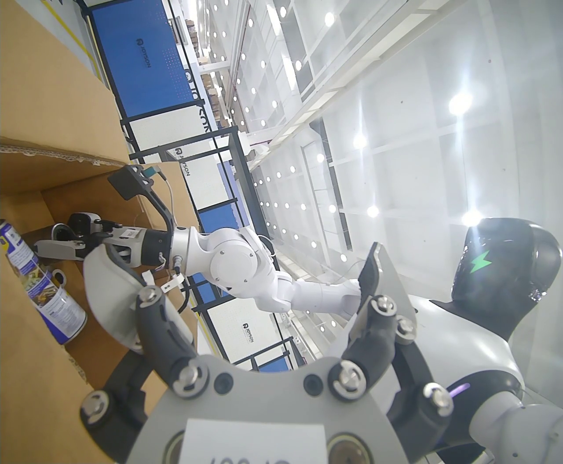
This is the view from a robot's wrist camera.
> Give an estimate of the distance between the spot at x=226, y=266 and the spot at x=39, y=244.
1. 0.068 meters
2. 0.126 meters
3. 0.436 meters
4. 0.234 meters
4. 0.234 meters
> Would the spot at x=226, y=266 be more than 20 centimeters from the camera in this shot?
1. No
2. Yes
2. Yes
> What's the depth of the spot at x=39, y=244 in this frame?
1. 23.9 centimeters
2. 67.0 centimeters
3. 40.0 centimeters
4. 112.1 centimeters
1. 23.9 centimeters
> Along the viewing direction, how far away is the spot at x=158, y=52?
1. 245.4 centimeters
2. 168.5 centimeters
1. 245.4 centimeters
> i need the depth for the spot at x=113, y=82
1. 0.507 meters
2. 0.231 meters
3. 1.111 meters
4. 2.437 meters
4. 2.437 meters
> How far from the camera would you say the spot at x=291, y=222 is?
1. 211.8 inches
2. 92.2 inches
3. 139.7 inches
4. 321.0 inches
4. 321.0 inches
